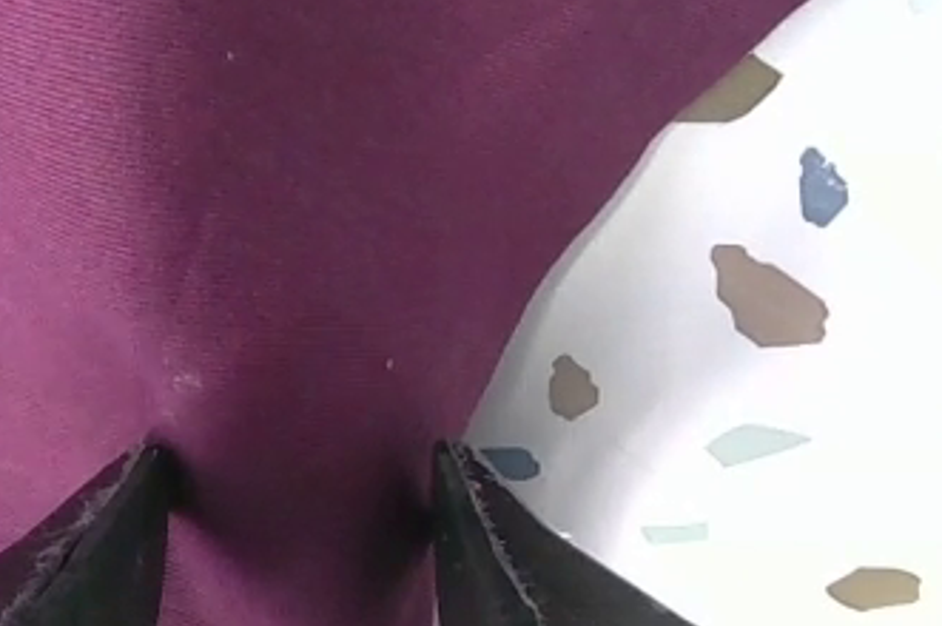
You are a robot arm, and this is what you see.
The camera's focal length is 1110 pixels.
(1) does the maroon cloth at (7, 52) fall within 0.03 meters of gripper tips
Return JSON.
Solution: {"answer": false}
